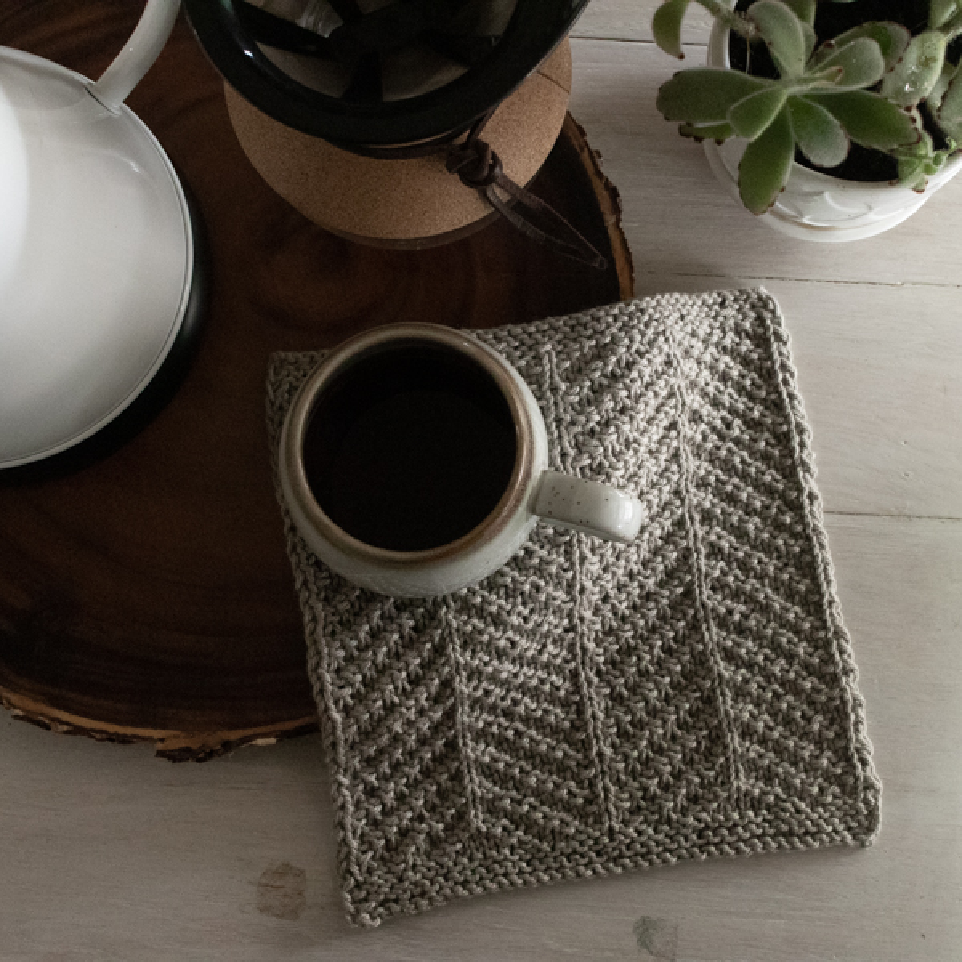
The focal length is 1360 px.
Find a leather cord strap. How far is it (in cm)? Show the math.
Location: (499, 191)
Opposite edges: (351, 146), (605, 262)
Size in pixels = sqrt((605 - 351)^2 + (262 - 146)^2) = 279 px
Physical size ≈ 9.8 cm
Distance from the camera = focal length * physical size / size in pixels = 1360 * 9.8 / 279 = 47.8 cm
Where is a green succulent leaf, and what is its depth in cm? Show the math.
Location: (871, 119)
Opposite edges: (807, 93), (919, 137)
Size in pixels = sqrt((919 - 807)^2 + (137 - 93)^2) = 120 px
Physical size ≈ 4.0 cm
Distance from the camera = focal length * physical size / size in pixels = 1360 * 4.0 / 120 = 45.3 cm
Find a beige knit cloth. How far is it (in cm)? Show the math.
Location: (605, 637)
Opposite edges: (379, 921), (788, 343)
Size in pixels = sqrt((788 - 379)^2 + (921 - 343)^2) = 708 px
Physical size ≈ 26.8 cm
Distance from the camera = focal length * physical size / size in pixels = 1360 * 26.8 / 708 = 51.5 cm
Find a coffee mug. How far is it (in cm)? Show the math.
Location: (427, 465)
Opposite edges: (286, 424), (638, 526)
Size in pixels = sqrt((638 - 286)^2 + (526 - 424)^2) = 366 px
Physical size ≈ 12.7 cm
Distance from the camera = focal length * physical size / size in pixels = 1360 * 12.7 / 366 = 47.2 cm
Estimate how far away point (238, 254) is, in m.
0.53
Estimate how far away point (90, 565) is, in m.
0.52
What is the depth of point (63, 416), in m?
0.47
